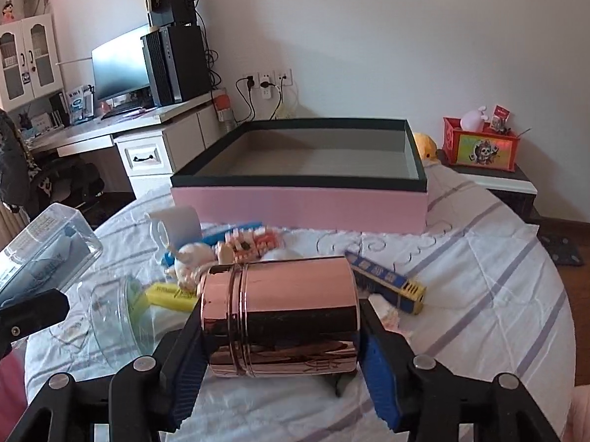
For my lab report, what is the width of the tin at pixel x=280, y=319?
It's about 5.1 centimetres across.
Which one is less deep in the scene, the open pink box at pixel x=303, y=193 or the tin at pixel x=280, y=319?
That would be the tin.
